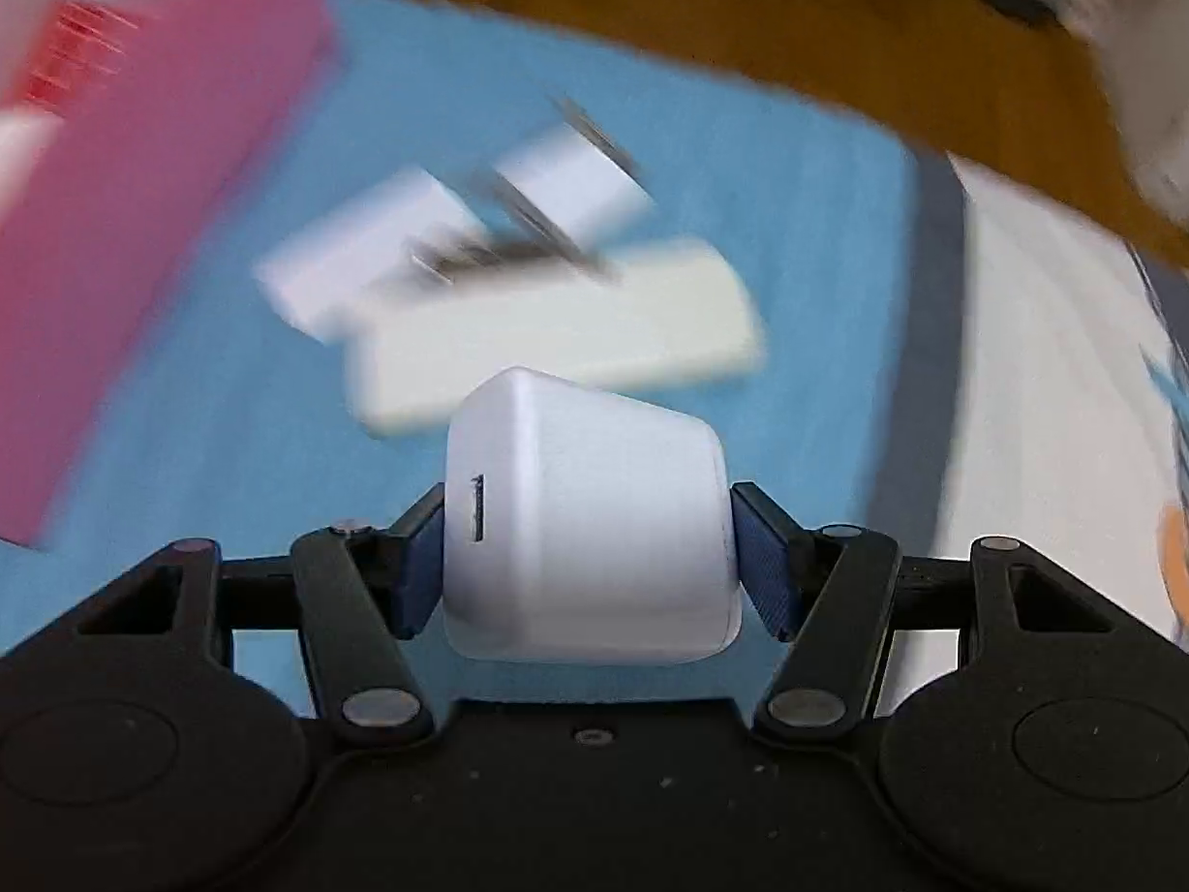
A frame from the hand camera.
Q: If the only one of the white charger cube seen at <589, 518> and the white plug adapter left unmoved is the one nearest the lens, is the white charger cube seen at <589, 518> left unmoved?
A: Yes
Q: To touch the white plug adapter and then the small white block seen at <371, 256>, should the gripper travel to the right or left?
A: Left
Q: For a person standing where the camera is and facing the same way, which hand, left or right, is nearer to the small white block seen at <371, 256>?
A: Left
Q: Would the part of the pink box seen at <70, 206> survive a crop that discards the left half of the image?
A: No
